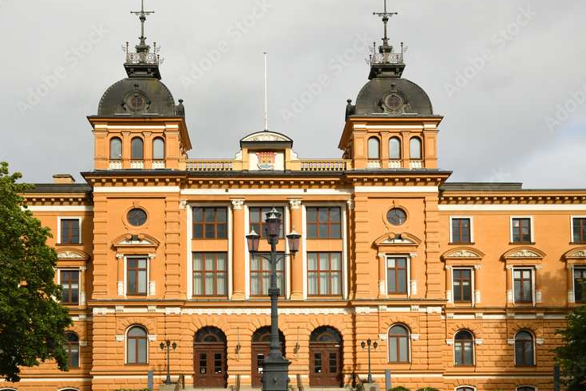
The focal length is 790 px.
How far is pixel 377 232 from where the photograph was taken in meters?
46.8

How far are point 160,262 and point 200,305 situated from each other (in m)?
3.45

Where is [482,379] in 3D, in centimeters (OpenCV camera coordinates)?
(1154, 1121, 4830)

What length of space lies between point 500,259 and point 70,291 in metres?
26.6

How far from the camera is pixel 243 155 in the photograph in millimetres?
47592

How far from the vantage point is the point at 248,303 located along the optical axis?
45.8 meters

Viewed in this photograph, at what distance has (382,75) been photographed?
50.0 metres

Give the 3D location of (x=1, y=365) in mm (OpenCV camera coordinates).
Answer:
(-13855, 8102, 37086)

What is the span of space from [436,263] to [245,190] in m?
12.0

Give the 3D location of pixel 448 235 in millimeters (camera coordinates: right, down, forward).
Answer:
(9765, 2495, 49661)

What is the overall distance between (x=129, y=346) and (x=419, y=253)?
17.8 m

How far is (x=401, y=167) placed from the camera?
47.4 meters

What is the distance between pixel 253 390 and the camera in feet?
145

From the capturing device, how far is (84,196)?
4780cm

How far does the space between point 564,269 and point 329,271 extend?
14985 mm

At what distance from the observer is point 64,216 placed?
48098 millimetres

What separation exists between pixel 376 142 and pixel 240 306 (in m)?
12.7

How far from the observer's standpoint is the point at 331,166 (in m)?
47.8
